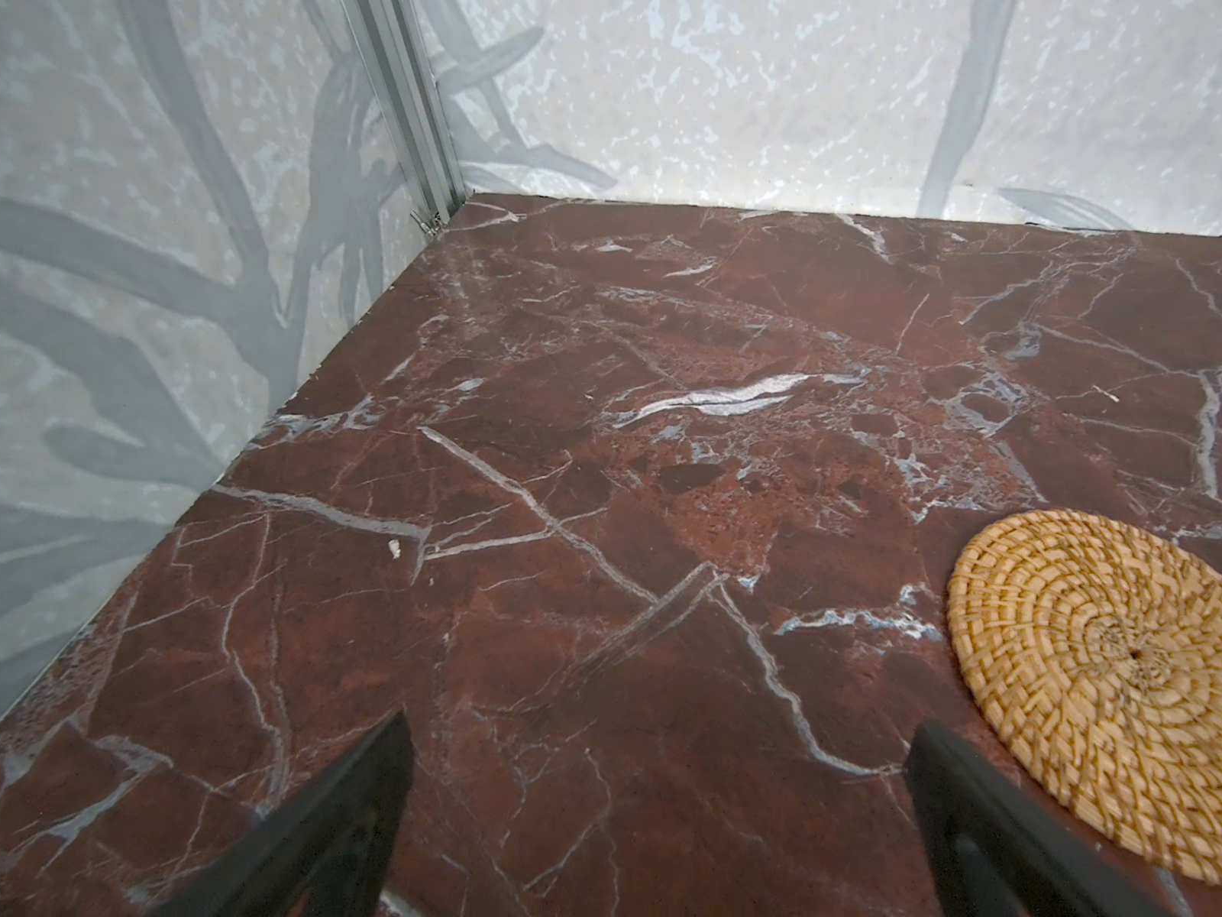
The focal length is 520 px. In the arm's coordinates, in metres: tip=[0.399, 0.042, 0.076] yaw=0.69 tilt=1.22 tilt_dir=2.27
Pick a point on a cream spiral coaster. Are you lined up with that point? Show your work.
Cream spiral coaster: at (1146, 685)
Where the gripper would land if it went straight down: (665, 830)
Error right in the picture ≈ 0.149 m
Error up in the picture ≈ 0.031 m
Picture right, in the arm's axes = (cos(yaw), sin(yaw)) = (cos(0.69), sin(0.69)) = (0.771, 0.637)
Picture up, in the arm's axes = (-sin(yaw), cos(yaw)) = (-0.637, 0.771)
Move = error right × picture right + error up × picture up = 0.149 × (0.771, 0.637) + 0.031 × (-0.637, 0.771) = (0.095, 0.119) m
New position = tip + move = (0.399, 0.042) + (0.095, 0.119) = (0.494, 0.161) m
Distance to move = √(0.095² + 0.119²) = 0.152 m
Lined up (within 0.02 m)? 0.152 ≥ 0.02, so no
